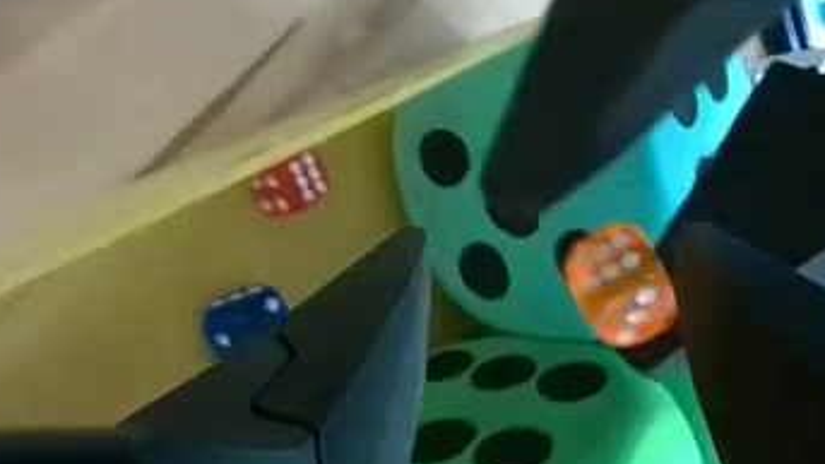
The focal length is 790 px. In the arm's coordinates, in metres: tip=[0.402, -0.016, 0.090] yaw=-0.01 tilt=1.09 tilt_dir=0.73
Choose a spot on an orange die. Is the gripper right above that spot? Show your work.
Orange die: pixel (614, 275)
Where the gripper would land: (151, 305)
Error right in the picture ≈ 0.019 m
Error up in the picture ≈ 0.002 m
Picture right, in the arm's axes = (cos(yaw), sin(yaw)) = (cos(-0.01), sin(-0.01)) = (1.000, -0.010)
Picture up, in the arm's axes = (-sin(yaw), cos(yaw)) = (0.010, 1.000)
Move = error right * picture right + error up * picture up = 0.019 * (1.000, -0.010) + 0.002 * (0.010, 1.000) = (0.019, 0.002) m
New position = tip + move = (0.402, -0.016) + (0.019, 0.002) = (0.421, -0.014) m
Distance to move = sqrt(0.019^2 + 0.002^2) = 0.019 m
Lined up (within 0.02 m)? 0.019 < 0.02, so yes
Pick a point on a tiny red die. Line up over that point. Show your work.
Tiny red die: pixel (289, 188)
Where the gripper would land: (151, 305)
Error right in the picture ≈ 0.030 m
Error up in the picture ≈ 0.030 m
Picture right, in the arm's axes = (cos(yaw), sin(yaw)) = (cos(-0.01), sin(-0.01)) = (1.000, -0.010)
Picture up, in the arm's axes = (-sin(yaw), cos(yaw)) = (0.010, 1.000)
Move = error right * picture right + error up * picture up = 0.030 * (1.000, -0.010) + 0.030 * (0.010, 1.000) = (0.030, 0.030) m
New position = tip + move = (0.402, -0.016) + (0.030, 0.030) = (0.432, 0.014) m
Distance to move = sqrt(0.030^2 + 0.030^2) = 0.042 m
Lined up already (within 0.02 m)? 0.042 >= 0.02, so no
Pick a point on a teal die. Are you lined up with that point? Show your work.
Teal die: pixel (496, 253)
Where the gripper would land: (151, 305)
Error right in the picture ≈ 0.079 m
Error up in the picture ≈ 0.018 m
Picture right, in the arm's axes = (cos(yaw), sin(yaw)) = (cos(-0.01), sin(-0.01)) = (1.000, -0.010)
Picture up, in the arm's axes = (-sin(yaw), cos(yaw)) = (0.010, 1.000)
Move = error right * picture right + error up * picture up = 0.079 * (1.000, -0.010) + 0.018 * (0.010, 1.000) = (0.079, 0.017) m
New position = tip + move = (0.402, -0.016) + (0.079, 0.017) = (0.481, 0.001) m
Distance to move = sqrt(0.079^2 + 0.017^2) = 0.081 m
Lined up (within 0.02 m)? 0.081 >= 0.02, so no
